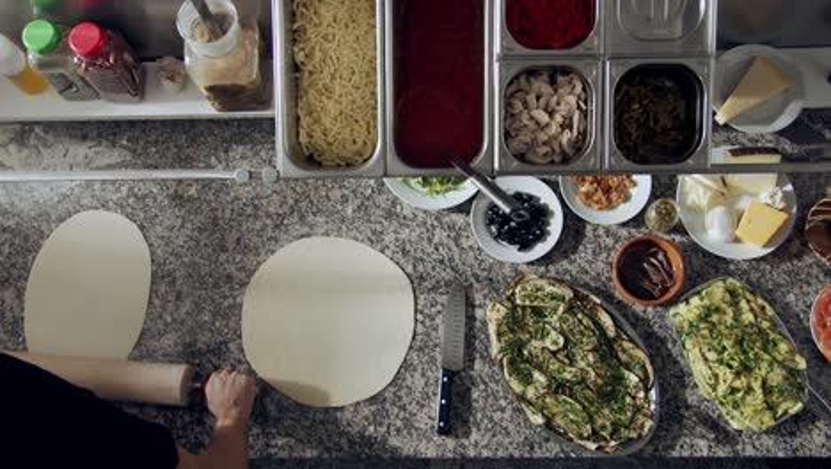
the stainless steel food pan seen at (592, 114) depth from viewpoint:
74.1 in
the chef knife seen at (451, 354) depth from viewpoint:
85.2 in
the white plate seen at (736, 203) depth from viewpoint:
85.0 in
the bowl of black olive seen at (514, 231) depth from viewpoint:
85.3 in
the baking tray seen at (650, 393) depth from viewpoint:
83.5 in
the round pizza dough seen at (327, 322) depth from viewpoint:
87.5 in
